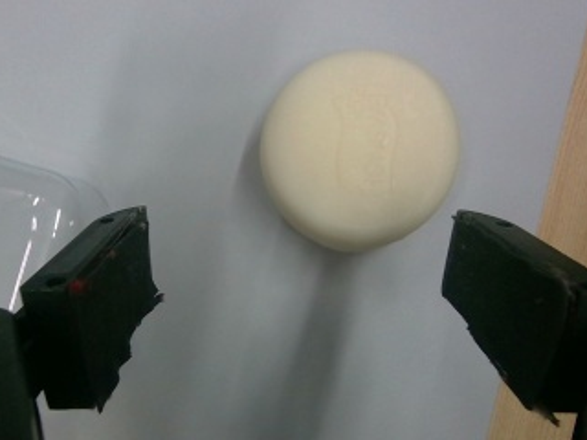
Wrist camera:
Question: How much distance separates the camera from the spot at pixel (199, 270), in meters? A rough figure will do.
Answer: The depth is 0.16 m.

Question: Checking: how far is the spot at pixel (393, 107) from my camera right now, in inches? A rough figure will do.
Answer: Approximately 5 in.

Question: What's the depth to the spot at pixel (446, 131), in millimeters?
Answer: The spot at pixel (446, 131) sits about 126 mm away.

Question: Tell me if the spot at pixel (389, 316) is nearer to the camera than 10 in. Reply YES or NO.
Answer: YES.

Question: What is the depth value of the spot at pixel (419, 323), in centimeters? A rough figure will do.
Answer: Around 16 cm.

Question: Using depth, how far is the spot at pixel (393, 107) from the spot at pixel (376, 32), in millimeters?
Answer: That's roughly 59 mm.

